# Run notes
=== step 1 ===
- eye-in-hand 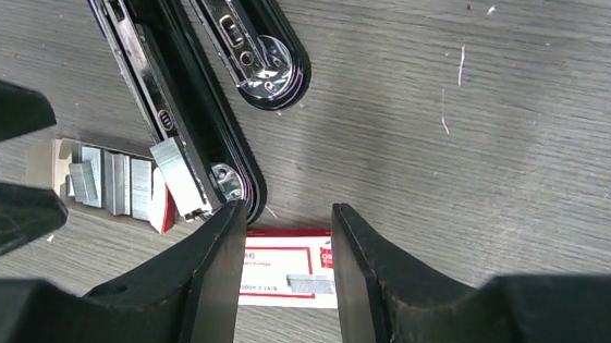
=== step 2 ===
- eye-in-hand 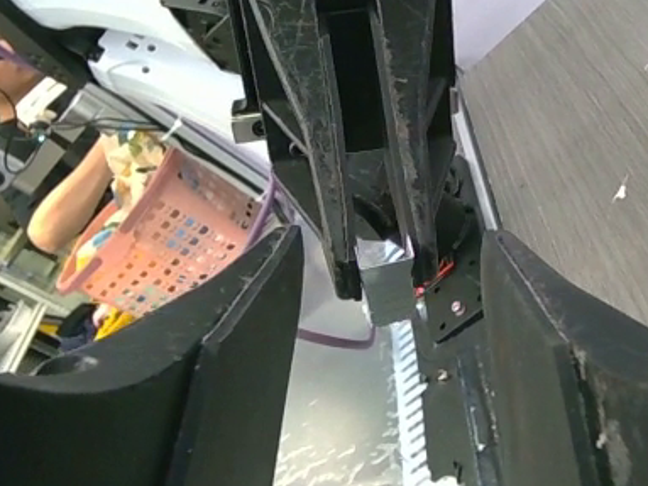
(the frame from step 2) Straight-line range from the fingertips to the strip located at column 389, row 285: 14 mm.
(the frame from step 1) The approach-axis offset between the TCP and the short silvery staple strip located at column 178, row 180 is 34 mm.
